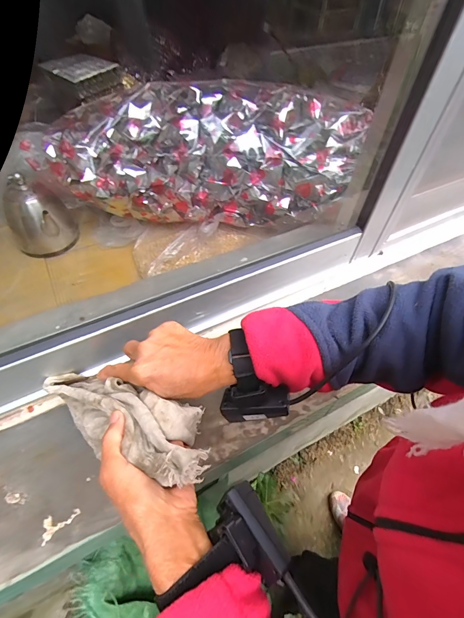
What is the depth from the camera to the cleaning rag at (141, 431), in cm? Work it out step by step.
Edges: (43, 387), (196, 438)
Actual span across the view ≈ 16.5 cm
Span in pixels = √((196 - 43)² + (438 - 387)²) = 161 px
Focal length ≈ 320 px
Distance from the camera = focal length × actual span / span in pixels = 320 × 16.5 / 161 = 32.8 cm
